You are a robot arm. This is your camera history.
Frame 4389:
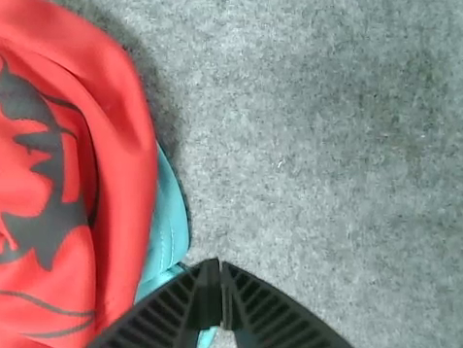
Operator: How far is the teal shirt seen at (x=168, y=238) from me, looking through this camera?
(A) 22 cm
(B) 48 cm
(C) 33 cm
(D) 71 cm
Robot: A
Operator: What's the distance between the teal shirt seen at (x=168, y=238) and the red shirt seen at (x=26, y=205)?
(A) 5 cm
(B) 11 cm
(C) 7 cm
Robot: C
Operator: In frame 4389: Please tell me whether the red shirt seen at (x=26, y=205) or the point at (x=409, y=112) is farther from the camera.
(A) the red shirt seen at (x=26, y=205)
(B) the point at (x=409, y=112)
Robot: B
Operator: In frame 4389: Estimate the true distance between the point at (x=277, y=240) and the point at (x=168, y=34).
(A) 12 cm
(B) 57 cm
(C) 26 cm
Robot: A
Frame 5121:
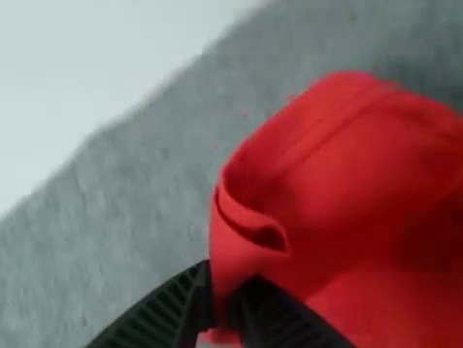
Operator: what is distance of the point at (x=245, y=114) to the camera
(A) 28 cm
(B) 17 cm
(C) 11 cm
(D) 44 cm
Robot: A
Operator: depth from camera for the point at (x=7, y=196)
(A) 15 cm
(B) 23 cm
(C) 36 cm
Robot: C
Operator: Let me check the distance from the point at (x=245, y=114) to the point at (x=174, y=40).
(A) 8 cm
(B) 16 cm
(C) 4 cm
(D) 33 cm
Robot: A
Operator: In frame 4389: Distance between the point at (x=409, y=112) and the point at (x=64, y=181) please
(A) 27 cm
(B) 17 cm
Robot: B
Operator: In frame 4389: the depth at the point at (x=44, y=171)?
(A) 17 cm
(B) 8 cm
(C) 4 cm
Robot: A
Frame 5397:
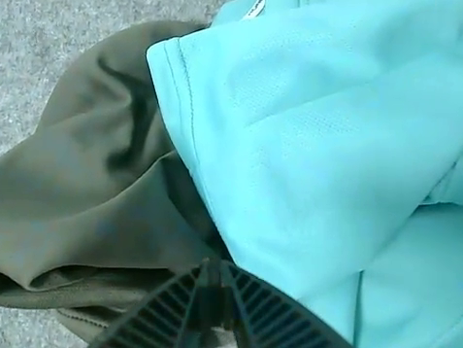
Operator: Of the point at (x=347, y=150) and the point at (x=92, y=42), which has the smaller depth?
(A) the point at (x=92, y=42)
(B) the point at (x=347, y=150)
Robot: B
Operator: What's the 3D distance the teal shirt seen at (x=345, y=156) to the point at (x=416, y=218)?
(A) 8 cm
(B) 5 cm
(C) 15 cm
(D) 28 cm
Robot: B
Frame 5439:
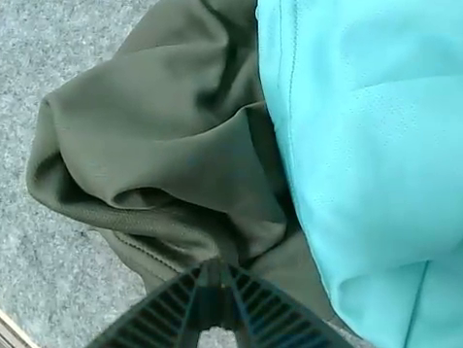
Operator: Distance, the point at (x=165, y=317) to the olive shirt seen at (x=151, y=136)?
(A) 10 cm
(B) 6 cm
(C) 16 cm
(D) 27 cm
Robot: A
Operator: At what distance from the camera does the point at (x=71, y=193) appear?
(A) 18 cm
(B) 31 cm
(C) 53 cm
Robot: A
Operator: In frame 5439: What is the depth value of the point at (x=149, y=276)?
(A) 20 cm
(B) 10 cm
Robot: A
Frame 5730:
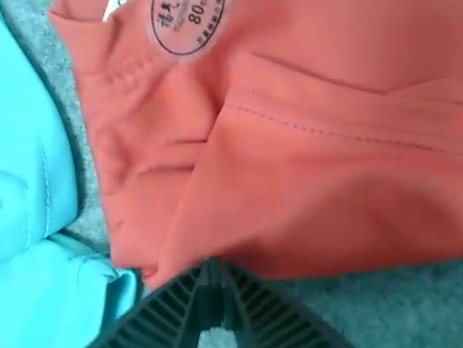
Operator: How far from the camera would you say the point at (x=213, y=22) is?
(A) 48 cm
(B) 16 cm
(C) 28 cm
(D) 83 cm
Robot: B
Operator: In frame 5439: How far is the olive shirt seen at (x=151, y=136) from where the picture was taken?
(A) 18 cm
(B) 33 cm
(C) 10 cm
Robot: A
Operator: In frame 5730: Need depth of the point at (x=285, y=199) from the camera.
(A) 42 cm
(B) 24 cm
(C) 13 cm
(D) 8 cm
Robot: C
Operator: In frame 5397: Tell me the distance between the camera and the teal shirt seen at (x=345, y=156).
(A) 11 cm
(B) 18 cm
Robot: B
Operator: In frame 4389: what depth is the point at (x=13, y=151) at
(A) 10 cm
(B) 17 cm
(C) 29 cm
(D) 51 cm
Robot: B
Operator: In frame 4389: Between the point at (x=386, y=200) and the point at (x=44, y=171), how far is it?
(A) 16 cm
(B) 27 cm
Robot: A
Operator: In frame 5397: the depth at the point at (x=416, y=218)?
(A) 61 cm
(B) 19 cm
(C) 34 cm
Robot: B
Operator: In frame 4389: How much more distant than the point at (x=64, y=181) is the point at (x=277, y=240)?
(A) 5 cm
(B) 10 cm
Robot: A
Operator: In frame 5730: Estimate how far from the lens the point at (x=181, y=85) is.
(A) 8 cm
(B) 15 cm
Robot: B
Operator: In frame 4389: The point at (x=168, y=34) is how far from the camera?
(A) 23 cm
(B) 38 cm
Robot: A
